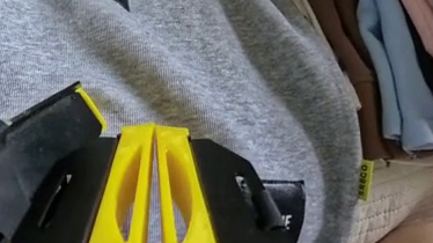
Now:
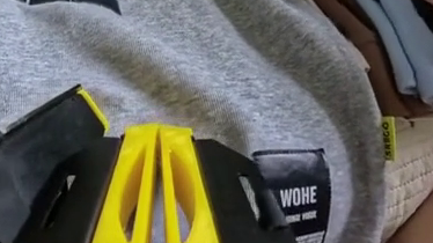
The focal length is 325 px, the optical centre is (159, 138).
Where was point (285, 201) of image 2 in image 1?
hidden
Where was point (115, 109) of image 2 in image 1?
[114, 115]
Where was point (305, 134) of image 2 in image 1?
[289, 165]
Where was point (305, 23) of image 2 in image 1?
[309, 55]
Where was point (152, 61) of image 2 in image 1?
[157, 72]
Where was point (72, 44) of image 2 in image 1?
[76, 36]
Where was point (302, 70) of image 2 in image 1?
[298, 99]
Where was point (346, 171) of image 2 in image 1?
[320, 203]
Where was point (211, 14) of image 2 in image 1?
[219, 25]
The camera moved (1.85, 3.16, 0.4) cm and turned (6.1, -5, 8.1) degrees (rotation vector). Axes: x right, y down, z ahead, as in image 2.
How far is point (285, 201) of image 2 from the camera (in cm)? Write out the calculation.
Same point in image 1: hidden, so can't triangulate
Depth by eye ≈ 20.1 cm
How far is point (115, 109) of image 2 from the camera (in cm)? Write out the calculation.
Same point in image 1: (114, 115)
Lens distortion: small
Without the rotation = (114, 115) rotated by (-6.1, 5, -8.1) degrees = (142, 154)
Disparity in y = 154 - 109 = 45 px
Pixels from centre = 154 - 138 = 16 px
Depth = (focal length * move down - pixels from centre * move ahead) / disparity = (325 * 3.16 - 16 * 0.4) / 45 = (1027 - 6.4) / 45 = 1020.6 / 45 = 22.7 cm
